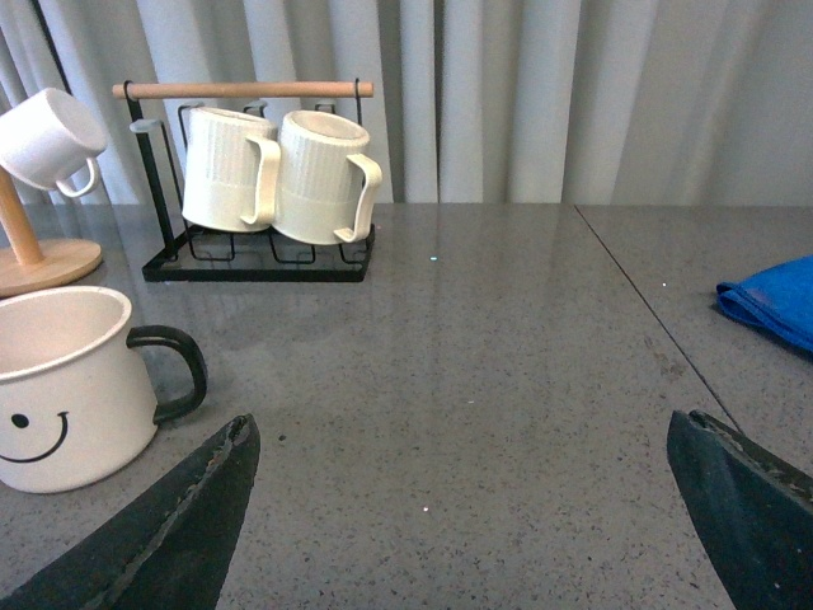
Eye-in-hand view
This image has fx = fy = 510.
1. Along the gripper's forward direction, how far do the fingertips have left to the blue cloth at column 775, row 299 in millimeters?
294 mm.
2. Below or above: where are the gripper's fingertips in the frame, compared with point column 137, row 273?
Below.
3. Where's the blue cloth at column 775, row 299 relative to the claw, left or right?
Right.
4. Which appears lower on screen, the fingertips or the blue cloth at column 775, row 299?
The fingertips.
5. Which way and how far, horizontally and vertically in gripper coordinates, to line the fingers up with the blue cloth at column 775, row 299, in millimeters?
300 mm to the right / 132 mm down.
